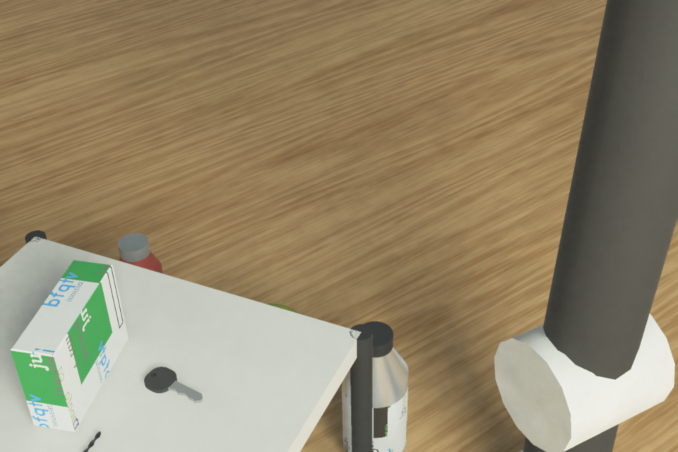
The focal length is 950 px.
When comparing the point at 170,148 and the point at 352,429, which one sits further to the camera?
the point at 170,148

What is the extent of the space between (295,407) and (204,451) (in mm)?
67

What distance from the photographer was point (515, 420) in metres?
0.706

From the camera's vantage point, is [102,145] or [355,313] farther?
[102,145]

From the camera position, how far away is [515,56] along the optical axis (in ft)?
4.869

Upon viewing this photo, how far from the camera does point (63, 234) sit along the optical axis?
113.7 centimetres

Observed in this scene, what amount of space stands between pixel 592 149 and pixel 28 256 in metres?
0.454

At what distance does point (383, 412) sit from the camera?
0.798 meters

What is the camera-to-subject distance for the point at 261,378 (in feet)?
2.124

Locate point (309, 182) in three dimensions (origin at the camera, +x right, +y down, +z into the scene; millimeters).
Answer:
(-38, -56, 1215)

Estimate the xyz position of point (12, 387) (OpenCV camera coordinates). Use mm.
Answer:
(-223, 110, 646)

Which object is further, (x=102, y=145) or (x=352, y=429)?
(x=102, y=145)

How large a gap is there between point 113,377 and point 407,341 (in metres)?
0.399

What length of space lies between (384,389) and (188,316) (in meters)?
0.186

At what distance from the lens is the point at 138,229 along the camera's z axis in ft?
3.746

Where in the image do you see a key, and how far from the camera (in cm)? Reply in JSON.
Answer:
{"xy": [169, 383], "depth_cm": 64.1}

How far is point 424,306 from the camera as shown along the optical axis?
102.2 cm

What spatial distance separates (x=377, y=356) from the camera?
776 millimetres
